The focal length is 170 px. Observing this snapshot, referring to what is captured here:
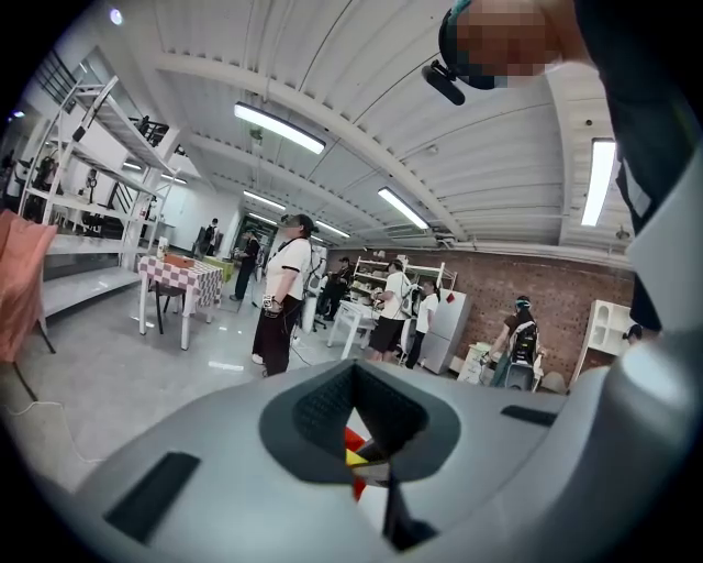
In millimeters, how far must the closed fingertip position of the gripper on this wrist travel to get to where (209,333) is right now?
2239

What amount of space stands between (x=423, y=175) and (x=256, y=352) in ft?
9.92

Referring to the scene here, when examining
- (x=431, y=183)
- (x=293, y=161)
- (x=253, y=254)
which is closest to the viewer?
(x=431, y=183)

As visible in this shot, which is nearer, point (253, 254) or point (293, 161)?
point (293, 161)

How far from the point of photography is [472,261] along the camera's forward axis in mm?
2917

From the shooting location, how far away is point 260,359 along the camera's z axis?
1.47 meters

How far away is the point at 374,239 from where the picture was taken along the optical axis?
4.92 meters

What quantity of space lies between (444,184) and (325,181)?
2.19m

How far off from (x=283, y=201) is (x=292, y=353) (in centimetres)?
432.3

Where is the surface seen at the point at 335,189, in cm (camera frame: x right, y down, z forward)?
(-35.7, -193.8, 321.6)

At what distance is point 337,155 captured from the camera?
2.15 meters

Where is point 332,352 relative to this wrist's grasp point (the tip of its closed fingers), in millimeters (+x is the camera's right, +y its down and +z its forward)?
(-306, 995, 2203)

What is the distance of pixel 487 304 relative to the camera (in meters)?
2.50

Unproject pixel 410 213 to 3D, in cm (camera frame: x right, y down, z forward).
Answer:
(93.3, -109.3, 248.1)

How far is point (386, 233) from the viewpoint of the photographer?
14.127 ft

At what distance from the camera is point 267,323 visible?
113.7cm

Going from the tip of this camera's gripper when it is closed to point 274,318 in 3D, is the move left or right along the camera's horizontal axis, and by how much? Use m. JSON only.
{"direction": "left", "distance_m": 0.578}

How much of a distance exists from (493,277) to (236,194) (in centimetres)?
682.2

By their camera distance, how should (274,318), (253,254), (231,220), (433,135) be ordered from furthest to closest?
(231,220)
(253,254)
(433,135)
(274,318)

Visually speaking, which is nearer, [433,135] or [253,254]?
[433,135]

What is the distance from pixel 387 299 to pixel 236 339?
184.6 centimetres

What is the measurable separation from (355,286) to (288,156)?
3560 mm

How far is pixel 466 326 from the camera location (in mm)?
2707

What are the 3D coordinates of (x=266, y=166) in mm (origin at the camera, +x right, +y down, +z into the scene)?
(-1678, -2242, 2628)

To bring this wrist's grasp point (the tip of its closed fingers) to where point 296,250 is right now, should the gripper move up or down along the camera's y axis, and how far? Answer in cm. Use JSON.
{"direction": "up", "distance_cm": 28.0}

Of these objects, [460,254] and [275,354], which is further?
[460,254]

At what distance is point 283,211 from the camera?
4.58m
